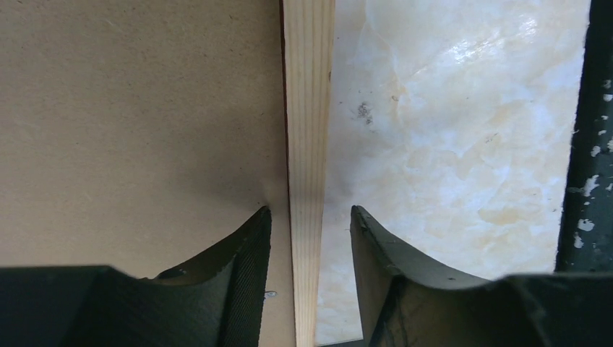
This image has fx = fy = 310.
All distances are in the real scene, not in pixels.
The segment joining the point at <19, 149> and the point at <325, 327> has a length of 0.240 m.
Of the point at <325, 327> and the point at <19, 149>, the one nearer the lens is the point at <19, 149>.
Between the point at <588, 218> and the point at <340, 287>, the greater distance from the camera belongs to the point at <340, 287>.
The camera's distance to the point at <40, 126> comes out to 0.121 m.
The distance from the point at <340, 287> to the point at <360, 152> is 0.121 m.
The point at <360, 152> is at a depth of 0.139 m.
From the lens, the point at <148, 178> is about 0.138 m away.
